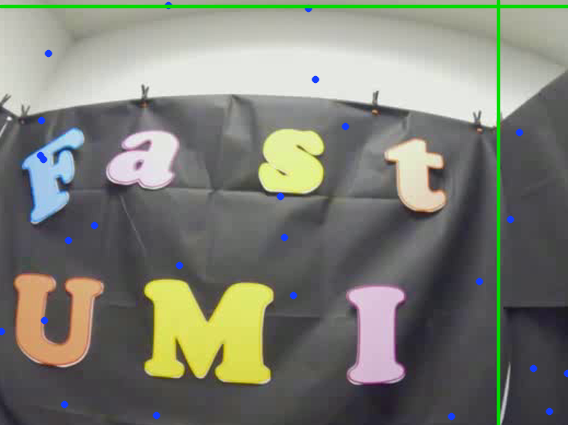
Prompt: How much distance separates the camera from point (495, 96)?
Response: ~1.217 metres.

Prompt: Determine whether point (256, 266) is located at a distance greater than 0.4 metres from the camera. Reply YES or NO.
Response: YES.

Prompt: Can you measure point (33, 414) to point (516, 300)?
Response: ~1.521 metres.

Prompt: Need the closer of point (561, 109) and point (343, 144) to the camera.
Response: Point (561, 109).

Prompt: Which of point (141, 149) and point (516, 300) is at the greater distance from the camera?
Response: Point (141, 149).

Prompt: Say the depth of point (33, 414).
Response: ~0.699 metres.

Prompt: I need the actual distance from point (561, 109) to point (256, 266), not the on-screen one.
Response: ~1.030 metres.

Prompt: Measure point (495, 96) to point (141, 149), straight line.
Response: ~1.368 metres.

